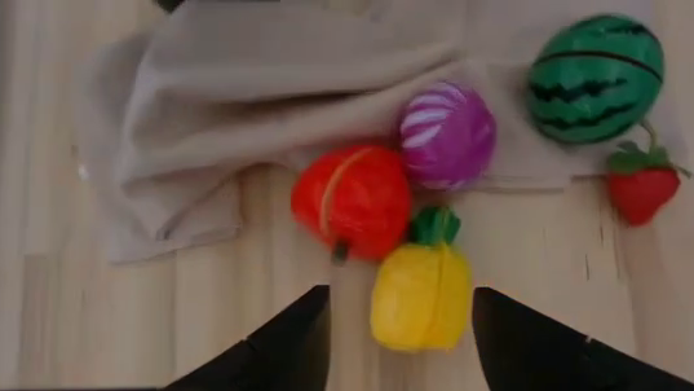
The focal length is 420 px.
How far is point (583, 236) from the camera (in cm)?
23.0
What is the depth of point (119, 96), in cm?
23.4
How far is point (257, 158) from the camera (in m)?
0.202
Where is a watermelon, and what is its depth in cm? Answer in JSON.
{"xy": [592, 78], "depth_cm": 18.5}
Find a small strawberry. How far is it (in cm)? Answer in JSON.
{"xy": [642, 188], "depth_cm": 20.7}
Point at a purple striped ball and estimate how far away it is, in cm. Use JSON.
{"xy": [447, 132], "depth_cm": 19.4}
